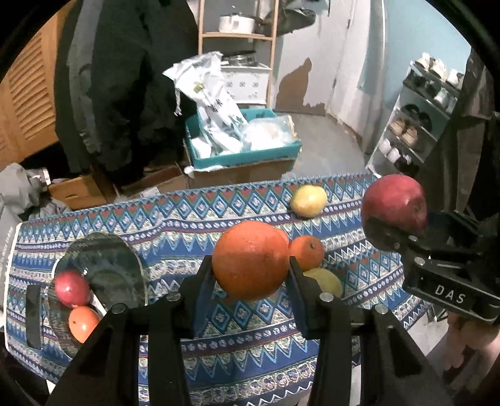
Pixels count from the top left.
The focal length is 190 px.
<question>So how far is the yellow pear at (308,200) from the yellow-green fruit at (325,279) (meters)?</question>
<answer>0.157 m</answer>
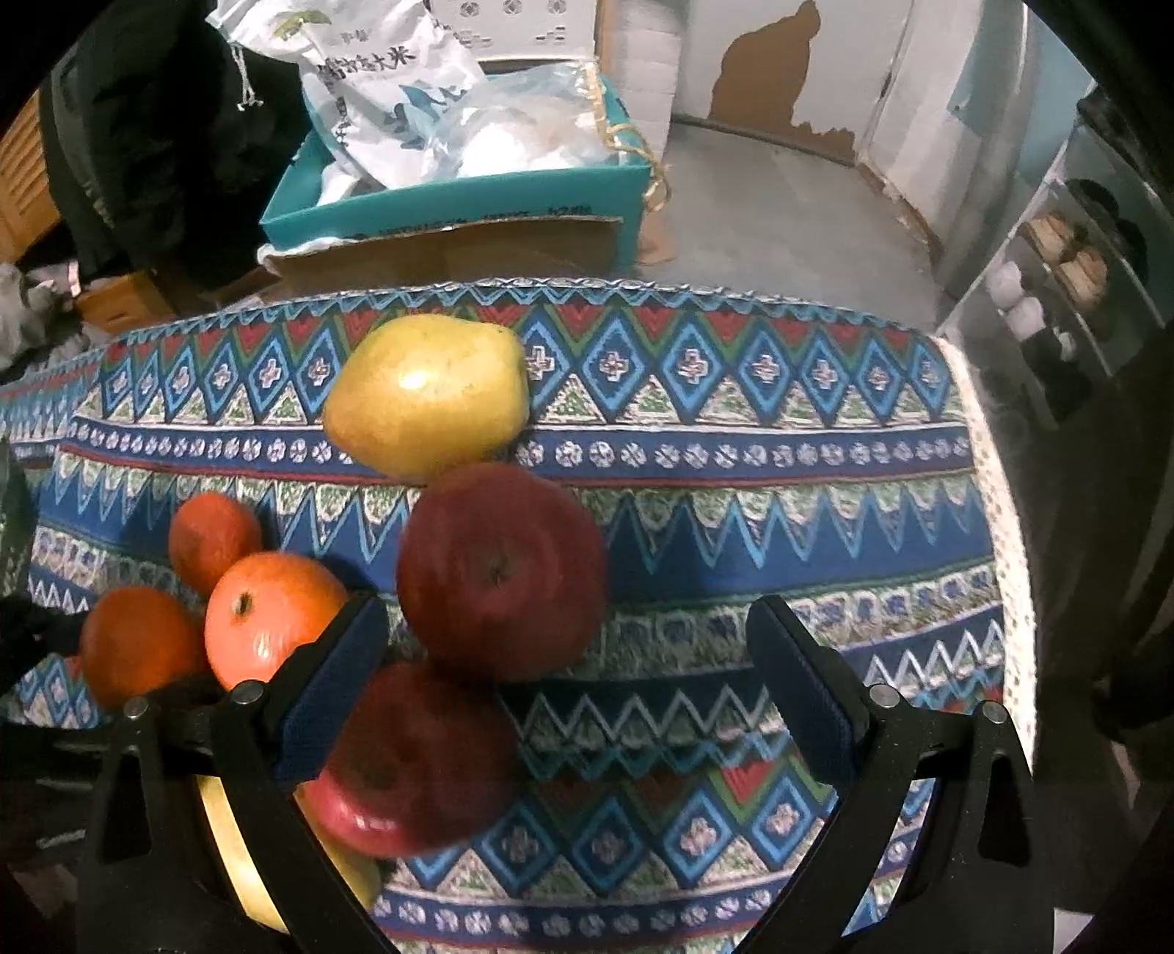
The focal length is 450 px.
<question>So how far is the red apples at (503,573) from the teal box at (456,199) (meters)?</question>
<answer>0.324 m</answer>
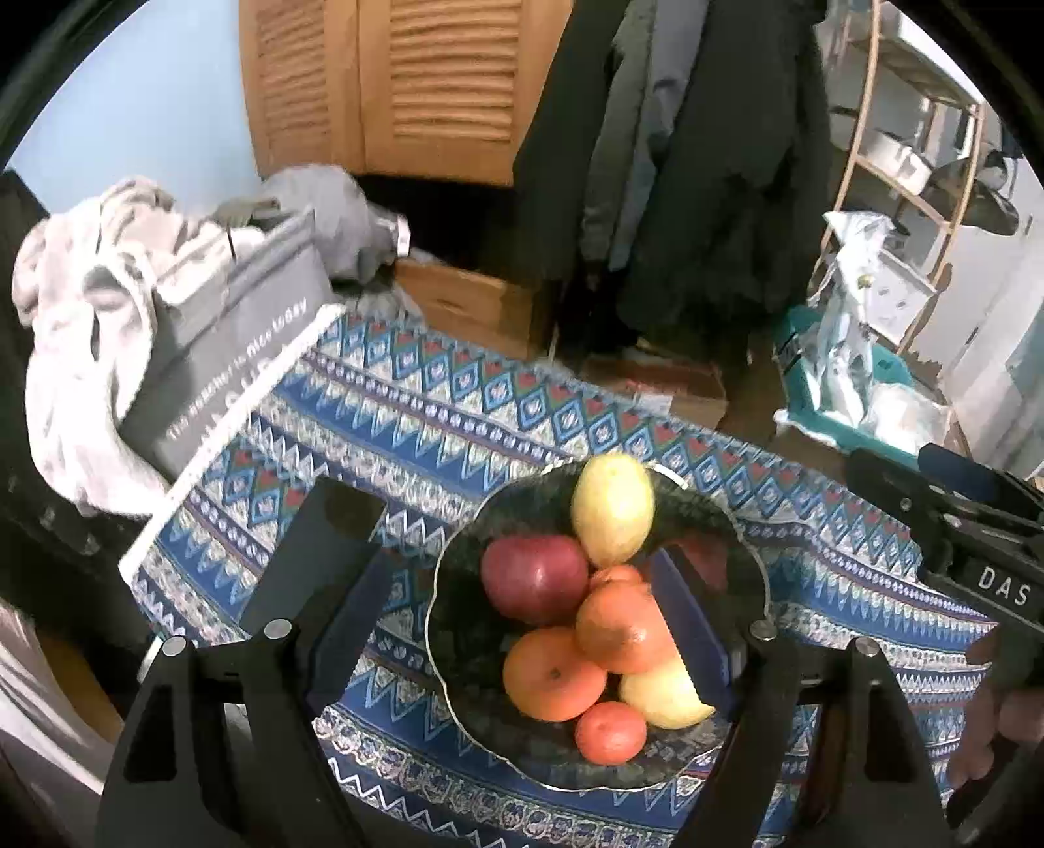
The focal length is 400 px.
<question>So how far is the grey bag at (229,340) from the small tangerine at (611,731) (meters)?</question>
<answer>0.481 m</answer>
